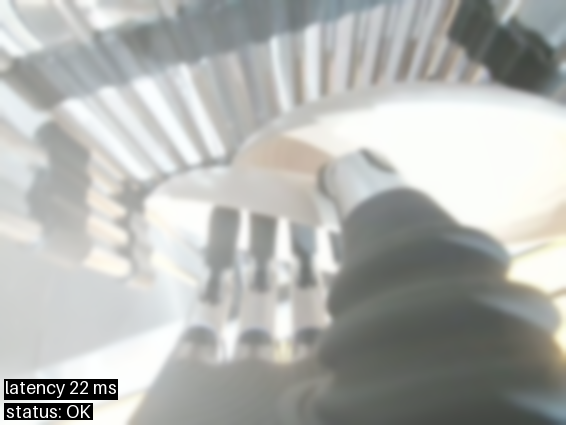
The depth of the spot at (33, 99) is 113 mm.
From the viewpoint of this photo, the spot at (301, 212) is 110 mm away.
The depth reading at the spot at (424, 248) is 50 mm.
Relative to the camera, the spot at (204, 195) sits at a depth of 115 mm.
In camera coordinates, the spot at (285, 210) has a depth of 110 mm.
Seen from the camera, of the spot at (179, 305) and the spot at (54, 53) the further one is the spot at (179, 305).
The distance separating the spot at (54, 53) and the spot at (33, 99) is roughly 24 mm.
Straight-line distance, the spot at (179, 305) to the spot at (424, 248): 265 mm.
